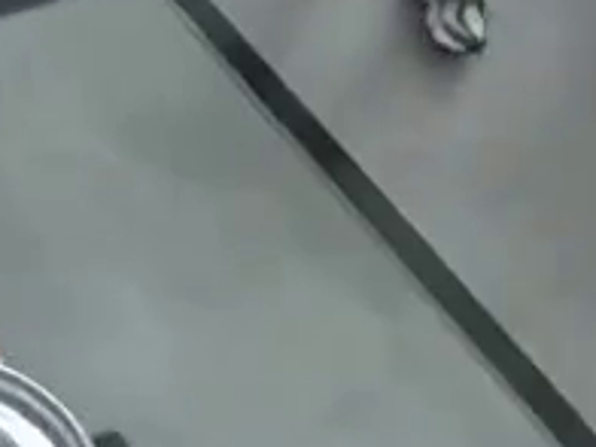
Please tell me the depth of pixel (339, 369) as seen from the camera. Answer in m. Return JSON. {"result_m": 1.58}
Please tell me the depth of pixel (582, 302) as seen from the camera. Answer in m. Return JSON. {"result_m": 1.84}
Please tell me the depth of pixel (211, 226) as seen from the camera. Answer in m. Return JSON. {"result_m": 1.65}
Please tell me the depth of pixel (202, 247) as seen from the camera. Answer in m. Return JSON. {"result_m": 1.62}
Please tell me the depth of pixel (317, 360) as seen from the camera. Answer in m. Return JSON. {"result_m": 1.57}
Please tell me the depth of pixel (412, 147) as seen from the camera. Answer in m. Return JSON. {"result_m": 1.93}
i need the depth for pixel (281, 229)
Answer in m. Return JSON. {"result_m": 1.70}
need distance pixel (281, 229) to pixel (317, 360)
Answer in m. Return JSON. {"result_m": 0.25}
